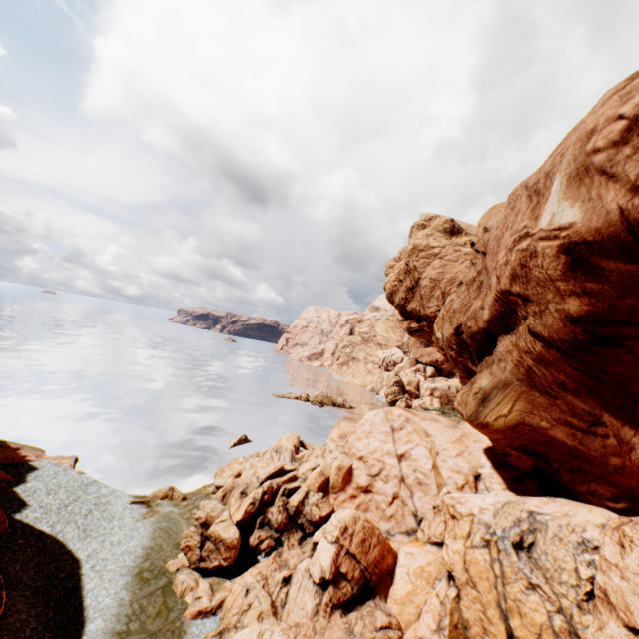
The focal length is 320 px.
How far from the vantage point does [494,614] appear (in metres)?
11.9

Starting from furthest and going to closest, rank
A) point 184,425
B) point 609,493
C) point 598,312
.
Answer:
point 184,425
point 609,493
point 598,312

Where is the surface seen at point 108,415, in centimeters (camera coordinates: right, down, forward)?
(-2615, 1193, 3956)

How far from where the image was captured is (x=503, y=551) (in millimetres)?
12008

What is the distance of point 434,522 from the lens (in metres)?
16.9

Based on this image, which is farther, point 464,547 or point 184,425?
point 184,425

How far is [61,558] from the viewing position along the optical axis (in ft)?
53.4

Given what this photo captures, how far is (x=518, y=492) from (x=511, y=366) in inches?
293

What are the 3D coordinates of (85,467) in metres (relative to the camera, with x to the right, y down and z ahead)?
(-20.14, 12.75, 27.48)

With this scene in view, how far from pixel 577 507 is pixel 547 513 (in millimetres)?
1112

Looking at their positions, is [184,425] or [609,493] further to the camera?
[184,425]

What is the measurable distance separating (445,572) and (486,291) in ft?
44.2

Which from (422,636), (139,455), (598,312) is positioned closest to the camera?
(598,312)

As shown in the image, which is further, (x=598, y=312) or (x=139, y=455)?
(x=139, y=455)

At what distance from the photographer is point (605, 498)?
37.3 ft

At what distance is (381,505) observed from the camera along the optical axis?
2033 centimetres

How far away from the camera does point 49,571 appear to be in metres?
15.4

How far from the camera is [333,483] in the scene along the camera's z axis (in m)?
21.7

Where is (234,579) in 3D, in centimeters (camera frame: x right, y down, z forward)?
(-472, 1437, 1766)

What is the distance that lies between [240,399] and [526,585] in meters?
52.3

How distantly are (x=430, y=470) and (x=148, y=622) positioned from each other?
51.9ft

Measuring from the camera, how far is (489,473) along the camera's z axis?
55.5ft

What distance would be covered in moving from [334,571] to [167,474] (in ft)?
66.3
